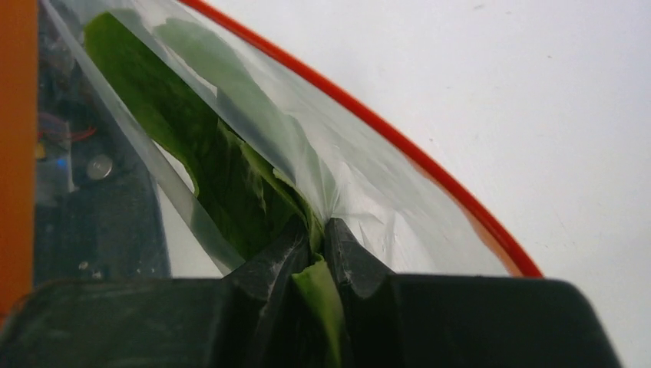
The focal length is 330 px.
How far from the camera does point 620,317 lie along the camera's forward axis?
0.946 feet

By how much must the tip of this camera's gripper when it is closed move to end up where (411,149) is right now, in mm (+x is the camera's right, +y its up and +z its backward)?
(96, 53, -204)

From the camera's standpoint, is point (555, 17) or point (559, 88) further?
point (555, 17)

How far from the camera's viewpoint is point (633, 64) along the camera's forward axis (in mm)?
366

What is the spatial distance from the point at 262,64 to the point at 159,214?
0.21m

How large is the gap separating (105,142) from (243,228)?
0.33m

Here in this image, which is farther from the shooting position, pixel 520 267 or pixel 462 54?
pixel 462 54

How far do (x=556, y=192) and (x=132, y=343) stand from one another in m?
0.39

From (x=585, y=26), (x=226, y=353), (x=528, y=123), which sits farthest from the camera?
(x=585, y=26)

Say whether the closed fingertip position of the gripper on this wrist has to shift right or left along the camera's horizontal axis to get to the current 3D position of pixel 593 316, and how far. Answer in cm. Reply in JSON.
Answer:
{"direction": "right", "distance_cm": 2.8}

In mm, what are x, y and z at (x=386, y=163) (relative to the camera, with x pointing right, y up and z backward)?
(65, 19, -337)

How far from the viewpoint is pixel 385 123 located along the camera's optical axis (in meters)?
0.36

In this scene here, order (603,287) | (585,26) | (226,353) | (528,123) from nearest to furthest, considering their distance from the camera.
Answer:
(226,353) < (603,287) < (528,123) < (585,26)

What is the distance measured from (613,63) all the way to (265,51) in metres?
0.40

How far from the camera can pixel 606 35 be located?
0.38 meters

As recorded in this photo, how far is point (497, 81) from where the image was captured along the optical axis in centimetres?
37.2

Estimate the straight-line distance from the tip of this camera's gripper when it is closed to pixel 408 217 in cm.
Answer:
18.6

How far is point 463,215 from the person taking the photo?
0.32 metres

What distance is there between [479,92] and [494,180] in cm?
10.4

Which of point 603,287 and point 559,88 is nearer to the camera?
point 603,287

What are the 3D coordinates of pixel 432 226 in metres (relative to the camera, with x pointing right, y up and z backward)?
(0.103, -0.041, -0.311)

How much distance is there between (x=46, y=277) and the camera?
0.34m

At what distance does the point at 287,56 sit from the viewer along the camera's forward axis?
40.5 centimetres

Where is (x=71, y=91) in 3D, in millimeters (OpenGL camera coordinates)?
(-271, 98, -353)

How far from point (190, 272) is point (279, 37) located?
0.972 feet

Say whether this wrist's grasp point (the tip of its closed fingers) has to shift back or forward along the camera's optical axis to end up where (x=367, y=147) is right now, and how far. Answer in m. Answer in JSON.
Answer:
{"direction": "forward", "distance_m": 0.200}

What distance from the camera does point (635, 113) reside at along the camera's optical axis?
0.35 m
